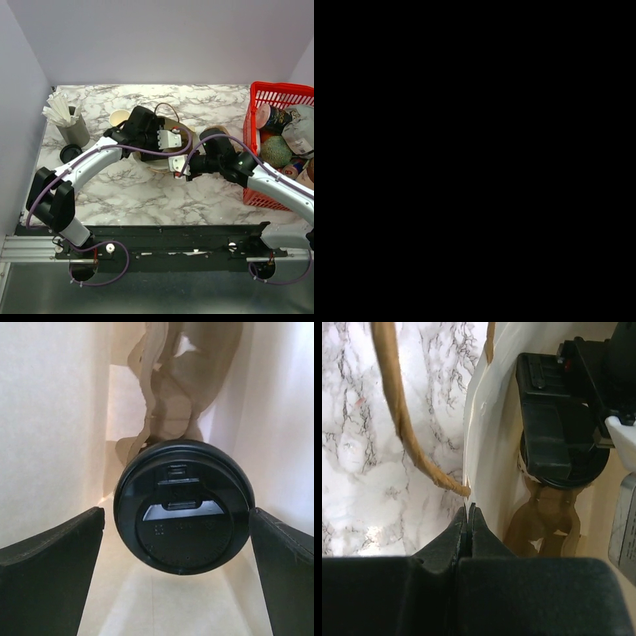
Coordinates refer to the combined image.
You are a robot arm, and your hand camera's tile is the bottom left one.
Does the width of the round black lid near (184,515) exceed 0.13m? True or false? false
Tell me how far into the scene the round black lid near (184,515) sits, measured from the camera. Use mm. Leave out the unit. 141
